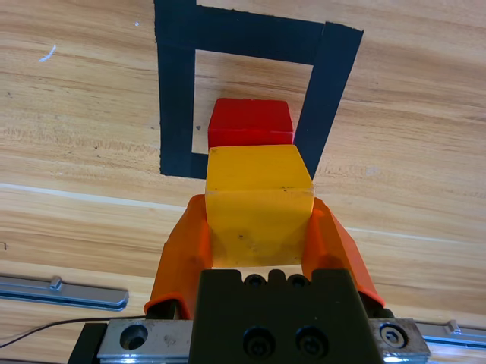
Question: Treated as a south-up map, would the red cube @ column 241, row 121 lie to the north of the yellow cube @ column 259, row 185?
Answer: no

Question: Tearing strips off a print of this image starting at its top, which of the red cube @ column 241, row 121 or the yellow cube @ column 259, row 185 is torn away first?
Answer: the red cube

